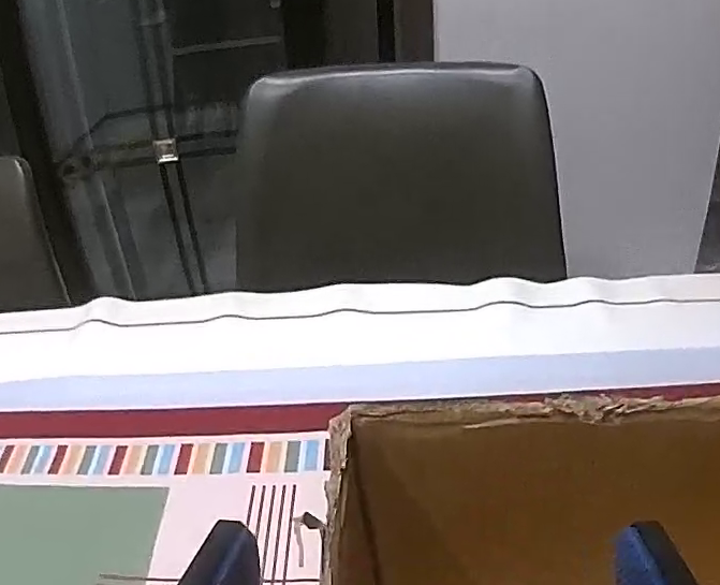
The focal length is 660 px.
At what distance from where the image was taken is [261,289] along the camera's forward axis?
793 mm

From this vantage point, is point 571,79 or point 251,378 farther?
point 571,79

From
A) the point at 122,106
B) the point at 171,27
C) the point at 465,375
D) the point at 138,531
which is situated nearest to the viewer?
the point at 138,531

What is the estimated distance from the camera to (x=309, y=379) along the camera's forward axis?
0.461 m

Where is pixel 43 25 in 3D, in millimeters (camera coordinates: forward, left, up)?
(1239, 697, 590)

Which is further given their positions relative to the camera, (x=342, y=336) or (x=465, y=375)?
(x=342, y=336)

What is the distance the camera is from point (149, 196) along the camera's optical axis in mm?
1480

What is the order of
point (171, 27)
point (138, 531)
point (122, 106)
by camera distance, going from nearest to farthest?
point (138, 531) → point (171, 27) → point (122, 106)

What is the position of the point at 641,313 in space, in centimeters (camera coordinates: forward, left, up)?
(49.2, -22.3, -1.4)

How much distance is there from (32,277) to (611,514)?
2.031 ft

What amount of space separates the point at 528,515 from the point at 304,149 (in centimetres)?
59.8

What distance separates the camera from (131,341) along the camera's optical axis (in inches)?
20.48

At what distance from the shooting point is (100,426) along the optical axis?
43.9cm

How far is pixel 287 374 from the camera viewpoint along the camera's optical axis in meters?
0.469

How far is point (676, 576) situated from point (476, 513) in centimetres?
15.6

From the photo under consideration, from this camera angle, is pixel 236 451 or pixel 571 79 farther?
pixel 571 79

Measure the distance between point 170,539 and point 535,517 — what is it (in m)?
0.222

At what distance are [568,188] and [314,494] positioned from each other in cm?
105.1

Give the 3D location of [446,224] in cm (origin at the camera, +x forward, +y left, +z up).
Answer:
(76.3, -10.0, 7.9)

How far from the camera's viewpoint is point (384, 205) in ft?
2.512

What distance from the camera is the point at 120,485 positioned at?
1.285 feet

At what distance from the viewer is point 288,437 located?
0.416 m

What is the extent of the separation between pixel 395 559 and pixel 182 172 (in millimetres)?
1290
